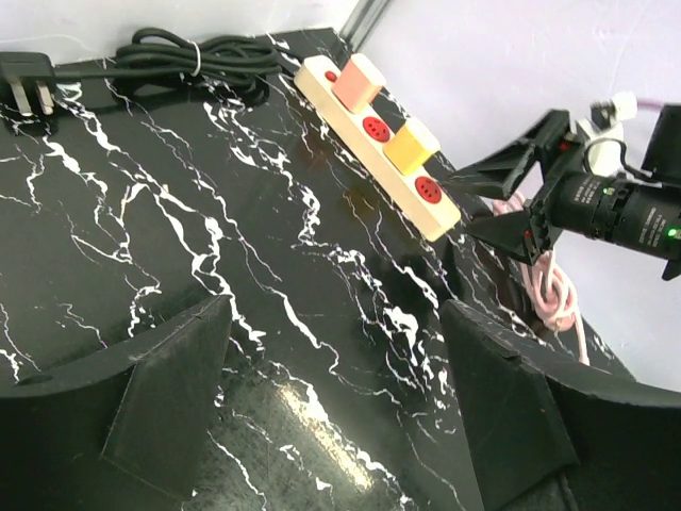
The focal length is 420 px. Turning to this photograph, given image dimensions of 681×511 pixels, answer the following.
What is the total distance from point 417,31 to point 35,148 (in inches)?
19.17

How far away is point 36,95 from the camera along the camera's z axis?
305mm

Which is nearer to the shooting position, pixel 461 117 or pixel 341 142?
pixel 341 142

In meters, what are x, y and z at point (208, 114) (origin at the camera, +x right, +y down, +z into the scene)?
(-0.128, -0.138, 0.393)

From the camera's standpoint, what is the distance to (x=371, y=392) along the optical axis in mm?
344

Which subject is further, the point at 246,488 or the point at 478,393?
the point at 246,488

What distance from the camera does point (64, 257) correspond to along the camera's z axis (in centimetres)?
27.3

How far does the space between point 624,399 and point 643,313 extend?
0.618m

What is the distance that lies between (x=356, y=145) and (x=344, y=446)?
31.1 centimetres

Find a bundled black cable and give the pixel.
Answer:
(181, 55)

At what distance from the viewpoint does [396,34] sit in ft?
1.933

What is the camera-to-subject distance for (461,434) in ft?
1.211

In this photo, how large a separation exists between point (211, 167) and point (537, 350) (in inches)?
12.99

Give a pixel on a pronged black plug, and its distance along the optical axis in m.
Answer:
[27, 85], 0.295 m

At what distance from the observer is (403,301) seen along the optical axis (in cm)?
40.8

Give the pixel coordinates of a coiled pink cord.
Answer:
(548, 298)

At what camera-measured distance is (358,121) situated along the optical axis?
1.504 ft

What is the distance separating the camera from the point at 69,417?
2.37 inches

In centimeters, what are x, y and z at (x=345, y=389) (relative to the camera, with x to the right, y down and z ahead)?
(0.3, 10.4, 33.2)

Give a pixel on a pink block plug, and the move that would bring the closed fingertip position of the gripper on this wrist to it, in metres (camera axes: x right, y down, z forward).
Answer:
(356, 83), offset (0.018, -0.206, 0.290)

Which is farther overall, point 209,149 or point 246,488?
point 209,149

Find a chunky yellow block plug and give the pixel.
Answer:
(411, 146)
